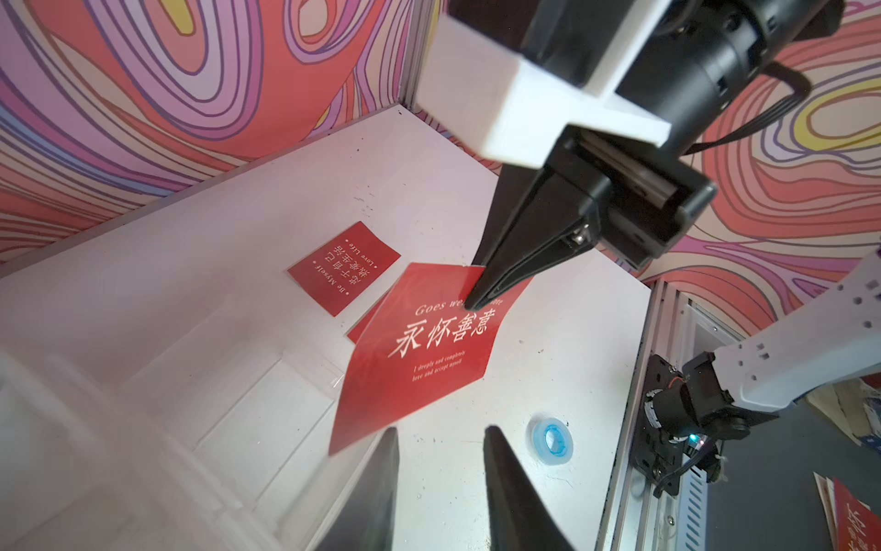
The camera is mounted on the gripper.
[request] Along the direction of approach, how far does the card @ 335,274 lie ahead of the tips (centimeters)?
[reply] Approx. 34.7 centimeters
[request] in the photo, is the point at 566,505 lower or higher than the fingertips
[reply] Lower
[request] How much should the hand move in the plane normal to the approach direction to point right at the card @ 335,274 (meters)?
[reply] Left by 0.160 meters, down by 0.125 meters
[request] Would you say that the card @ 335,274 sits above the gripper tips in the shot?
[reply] Yes
